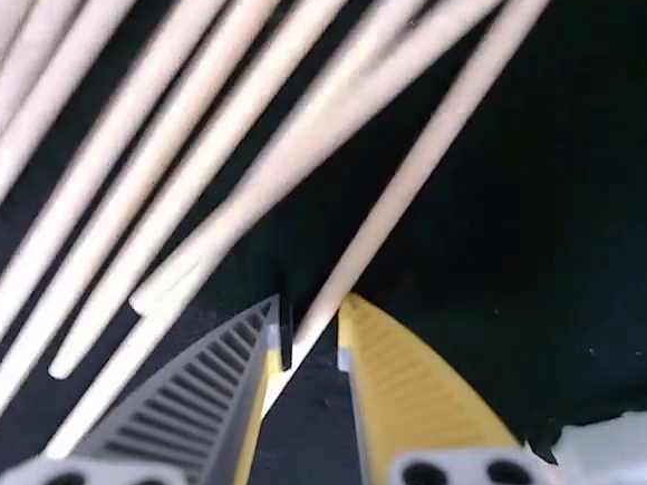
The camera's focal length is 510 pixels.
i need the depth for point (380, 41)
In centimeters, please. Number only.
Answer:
10.1
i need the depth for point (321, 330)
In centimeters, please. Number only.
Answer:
13.5
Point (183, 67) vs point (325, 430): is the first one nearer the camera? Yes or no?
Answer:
yes
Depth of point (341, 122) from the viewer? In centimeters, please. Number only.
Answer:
10.9
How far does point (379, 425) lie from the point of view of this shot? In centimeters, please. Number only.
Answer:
9.0
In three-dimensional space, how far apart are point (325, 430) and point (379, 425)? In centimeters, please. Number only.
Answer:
7.0
